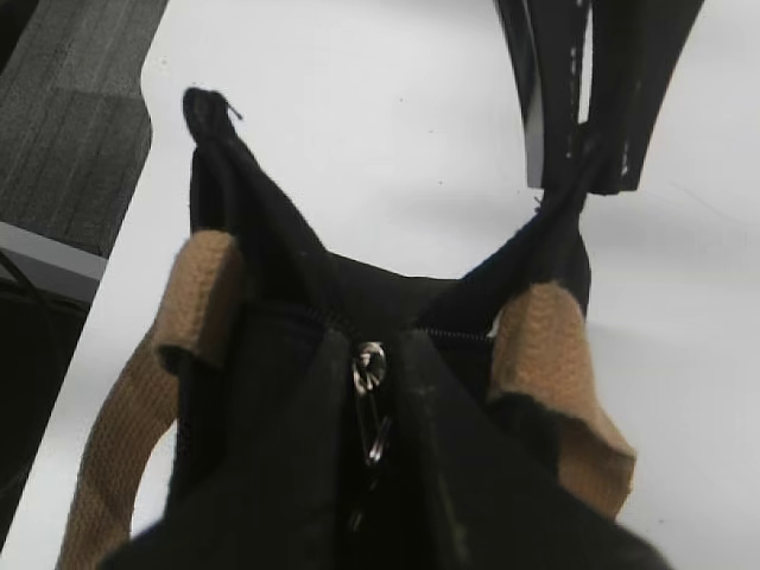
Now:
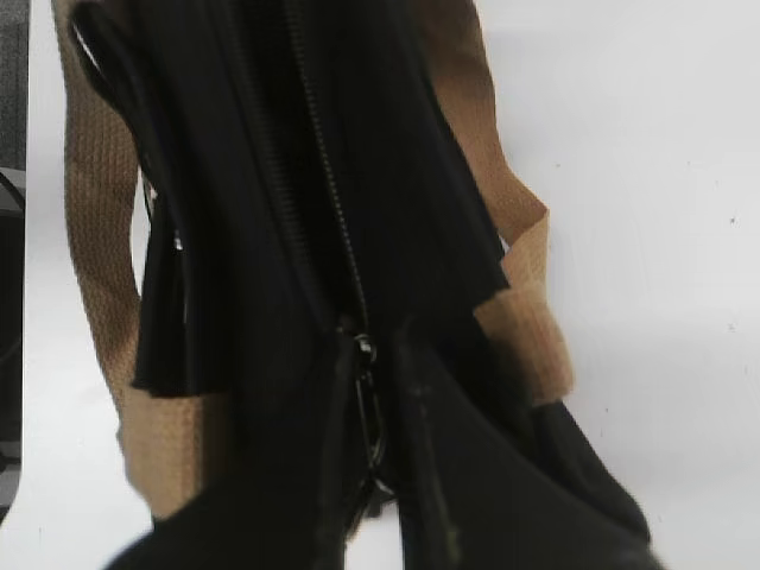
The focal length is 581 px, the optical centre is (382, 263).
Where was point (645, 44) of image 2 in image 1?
out of view
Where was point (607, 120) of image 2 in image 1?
[730, 492]
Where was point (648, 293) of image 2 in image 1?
out of view
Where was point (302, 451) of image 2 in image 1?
on the gripper
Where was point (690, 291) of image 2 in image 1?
out of view
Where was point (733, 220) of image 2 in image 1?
out of view
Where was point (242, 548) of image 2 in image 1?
on the gripper
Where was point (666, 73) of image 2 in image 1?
out of view
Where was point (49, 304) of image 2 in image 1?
[44, 527]
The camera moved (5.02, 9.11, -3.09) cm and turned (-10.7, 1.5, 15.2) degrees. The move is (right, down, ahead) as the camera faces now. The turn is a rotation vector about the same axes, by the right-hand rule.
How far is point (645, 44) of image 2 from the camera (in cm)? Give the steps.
Same point in image 1: out of view, so can't triangulate
Depth by eye ~ 34.0 cm
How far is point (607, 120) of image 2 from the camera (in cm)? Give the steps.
Same point in image 1: (730, 492)
Lens distortion: small
Without the rotation = (730, 492) rotated by (10.7, -1.5, -15.2) degrees = (728, 283)
Parallax in y = 283 - 120 = 163 px
Pixels from centre = 283 - 263 = 20 px
Depth = (focal length * move down - pixels from centre * move ahead) / parallax = (581 * 9.11 - 20 * (-3.09)) / 163 = (5292.91 - (-61.8)) / 163 = 5354.71 / 163 = 32.9 cm
